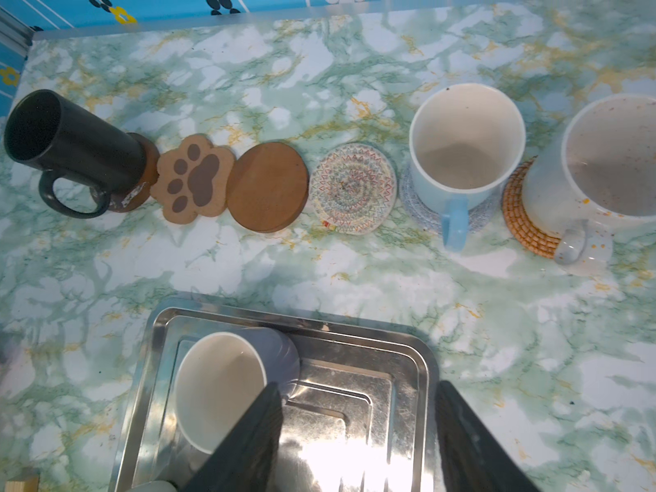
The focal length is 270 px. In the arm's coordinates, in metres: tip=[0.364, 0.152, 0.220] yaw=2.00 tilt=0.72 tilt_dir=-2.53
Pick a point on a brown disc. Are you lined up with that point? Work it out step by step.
Brown disc: pixel (130, 200)
Going straight down, the gripper lands at: (379, 341)
Gap right in the image ≈ -0.342 m
Gap up in the image ≈ 0.164 m
Image right, in the arm's axes = (cos(yaw), sin(yaw)) = (cos(2.00), sin(2.00)) = (-0.416, 0.909)
Image up, in the arm's axes = (-sin(yaw), cos(yaw)) = (-0.909, -0.416)
Move = gap right × image right + gap up × image up = -0.342 × (-0.416, 0.909) + 0.164 × (-0.909, -0.416) = (-0.007, -0.379) m
Target = tip + move = (0.364, 0.152) + (-0.007, -0.379) = (0.357, -0.227) m
Length of the move = √((-0.007)² + (-0.379)²) = 0.379 m
Lined up (within 0.02 m)? 0.379 ≥ 0.02, so no
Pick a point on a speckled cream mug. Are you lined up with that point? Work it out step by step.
Speckled cream mug: pixel (635, 158)
Going straight down, the gripper lands at: (379, 341)
Gap right in the image ≈ 0.223 m
Gap up in the image ≈ 0.149 m
Image right, in the arm's axes = (cos(yaw), sin(yaw)) = (cos(2.00), sin(2.00)) = (-0.416, 0.909)
Image up, in the arm's axes = (-sin(yaw), cos(yaw)) = (-0.909, -0.416)
Move = gap right × image right + gap up × image up = 0.223 × (-0.416, 0.909) + 0.149 × (-0.909, -0.416) = (-0.228, 0.141) m
Target = tip + move = (0.364, 0.152) + (-0.228, 0.141) = (0.136, 0.293) m
Length of the move = √((-0.228)² + 0.141²) = 0.268 m
Lined up (within 0.02 m)? 0.268 ≥ 0.02, so no
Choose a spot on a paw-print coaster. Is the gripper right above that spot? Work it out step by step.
Paw-print coaster: pixel (194, 183)
Going straight down, the gripper lands at: (379, 341)
Gap right in the image ≈ -0.247 m
Gap up in the image ≈ 0.183 m
Image right, in the arm's axes = (cos(yaw), sin(yaw)) = (cos(2.00), sin(2.00)) = (-0.416, 0.909)
Image up, in the arm's axes = (-sin(yaw), cos(yaw)) = (-0.909, -0.416)
Move = gap right × image right + gap up × image up = -0.247 × (-0.416, 0.909) + 0.183 × (-0.909, -0.416) = (-0.064, -0.301) m
Target = tip + move = (0.364, 0.152) + (-0.064, -0.301) = (0.300, -0.149) m
Length of the move = √((-0.064)² + (-0.301)²) = 0.308 m
Lined up (within 0.02 m)? 0.308 ≥ 0.02, so no
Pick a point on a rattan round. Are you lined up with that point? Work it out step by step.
Rattan round: pixel (516, 213)
Going straight down, the gripper lands at: (379, 341)
Gap right in the image ≈ 0.145 m
Gap up in the image ≈ 0.123 m
Image right, in the arm's axes = (cos(yaw), sin(yaw)) = (cos(2.00), sin(2.00)) = (-0.416, 0.909)
Image up, in the arm's axes = (-sin(yaw), cos(yaw)) = (-0.909, -0.416)
Move = gap right × image right + gap up × image up = 0.145 × (-0.416, 0.909) + 0.123 × (-0.909, -0.416) = (-0.172, 0.081) m
Target = tip + move = (0.364, 0.152) + (-0.172, 0.081) = (0.192, 0.233) m
Length of the move = √((-0.172)² + 0.081²) = 0.190 m
Lined up (within 0.02 m)? 0.190 ≥ 0.02, so no
